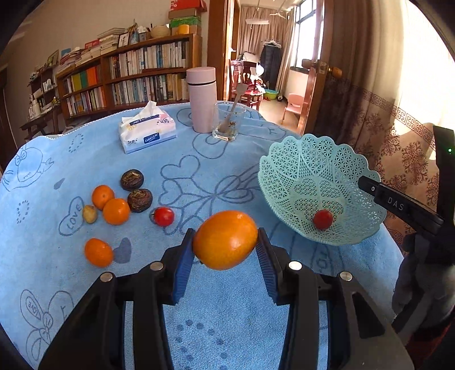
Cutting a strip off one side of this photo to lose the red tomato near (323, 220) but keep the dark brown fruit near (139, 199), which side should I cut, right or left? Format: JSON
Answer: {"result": "right"}
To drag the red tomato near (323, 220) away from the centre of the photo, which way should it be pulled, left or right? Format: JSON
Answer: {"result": "right"}
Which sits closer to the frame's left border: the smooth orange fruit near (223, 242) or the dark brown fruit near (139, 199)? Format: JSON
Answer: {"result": "the dark brown fruit"}
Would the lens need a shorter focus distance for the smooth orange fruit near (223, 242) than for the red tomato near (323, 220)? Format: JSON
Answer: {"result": "yes"}
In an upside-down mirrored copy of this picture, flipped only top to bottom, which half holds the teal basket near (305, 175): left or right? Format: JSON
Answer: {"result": "right"}
